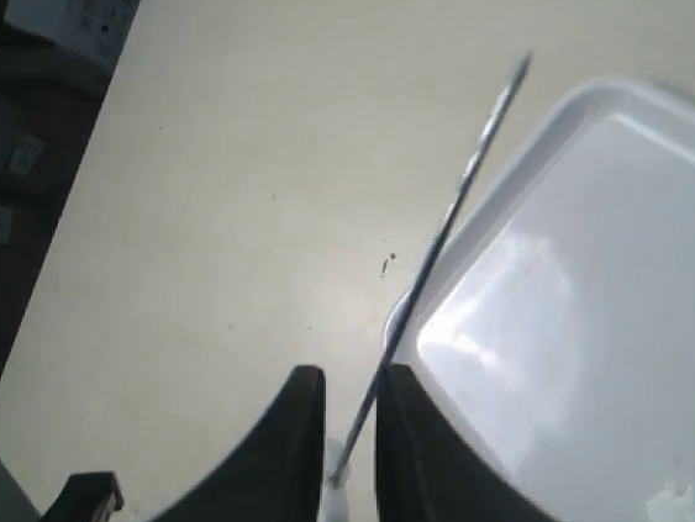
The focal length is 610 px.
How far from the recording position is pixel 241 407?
0.433 meters

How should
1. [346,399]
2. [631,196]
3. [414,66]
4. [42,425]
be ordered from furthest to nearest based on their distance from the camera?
[42,425], [414,66], [346,399], [631,196]

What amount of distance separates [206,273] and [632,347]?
1.132 feet

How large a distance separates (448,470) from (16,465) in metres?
0.700

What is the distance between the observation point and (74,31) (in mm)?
1312

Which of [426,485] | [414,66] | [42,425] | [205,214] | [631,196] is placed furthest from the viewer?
[42,425]

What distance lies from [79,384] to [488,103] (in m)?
0.477

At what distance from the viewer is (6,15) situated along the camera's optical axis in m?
1.228

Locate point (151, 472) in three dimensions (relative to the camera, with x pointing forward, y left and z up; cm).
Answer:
(48.5, 15.3, -16.5)

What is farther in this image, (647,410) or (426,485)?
(647,410)

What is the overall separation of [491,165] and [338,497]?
20.8cm

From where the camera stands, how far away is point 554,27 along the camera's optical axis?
0.338 m

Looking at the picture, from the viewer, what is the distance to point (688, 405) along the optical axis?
0.244 metres

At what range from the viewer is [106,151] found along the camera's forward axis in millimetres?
724

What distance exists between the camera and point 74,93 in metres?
1.624

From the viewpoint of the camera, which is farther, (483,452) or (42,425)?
(42,425)

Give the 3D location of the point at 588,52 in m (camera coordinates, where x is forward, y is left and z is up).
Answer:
(0.320, -0.127, 0.110)

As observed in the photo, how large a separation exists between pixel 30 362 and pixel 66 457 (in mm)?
170

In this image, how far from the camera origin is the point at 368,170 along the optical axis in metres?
0.410

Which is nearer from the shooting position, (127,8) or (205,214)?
(205,214)

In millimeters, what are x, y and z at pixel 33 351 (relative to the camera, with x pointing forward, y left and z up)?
(706, 357, -102)

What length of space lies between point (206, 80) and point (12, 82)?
1277mm

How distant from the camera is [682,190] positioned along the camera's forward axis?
26.6 centimetres
